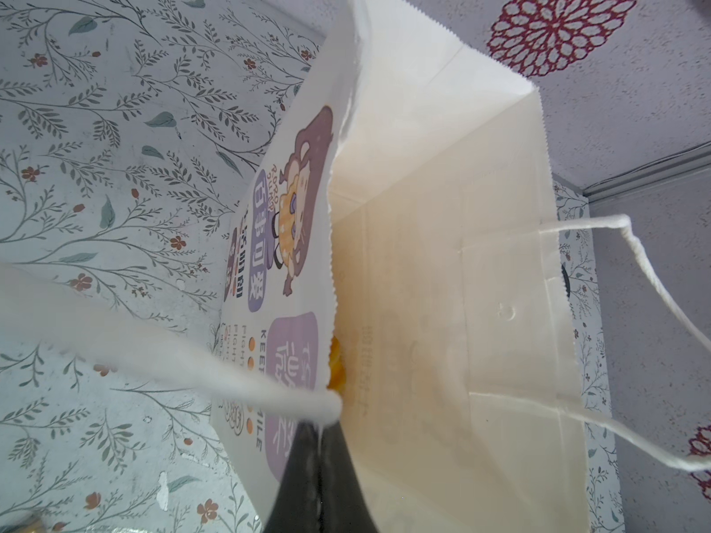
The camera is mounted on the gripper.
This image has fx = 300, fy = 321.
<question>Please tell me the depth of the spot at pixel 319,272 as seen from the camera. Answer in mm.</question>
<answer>97</answer>
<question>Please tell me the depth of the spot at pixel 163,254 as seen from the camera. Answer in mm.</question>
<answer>294</answer>
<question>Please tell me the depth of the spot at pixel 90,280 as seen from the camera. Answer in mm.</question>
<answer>258</answer>
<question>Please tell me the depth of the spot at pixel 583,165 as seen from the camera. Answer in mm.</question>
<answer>755</answer>
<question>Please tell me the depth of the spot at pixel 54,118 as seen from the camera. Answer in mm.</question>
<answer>264</answer>
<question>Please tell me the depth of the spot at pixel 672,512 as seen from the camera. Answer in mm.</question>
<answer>607</answer>
